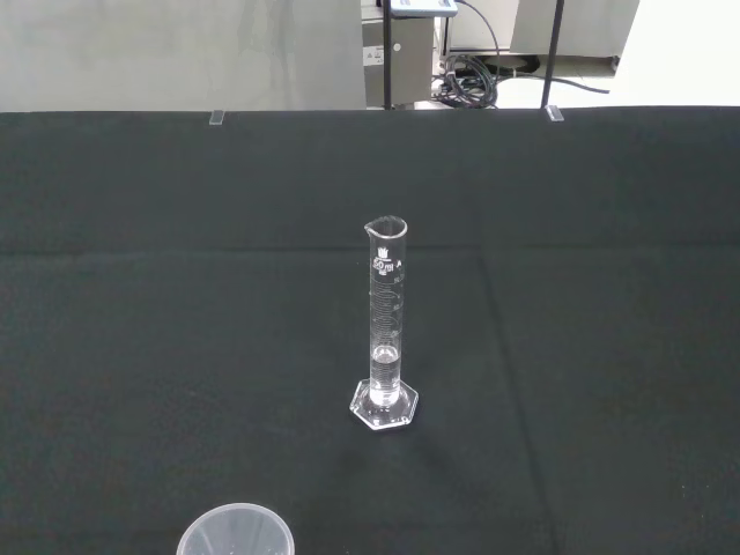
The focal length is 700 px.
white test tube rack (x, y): Not found.
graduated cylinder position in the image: (386, 335)
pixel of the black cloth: (139, 346)
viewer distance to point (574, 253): 80.0 cm.
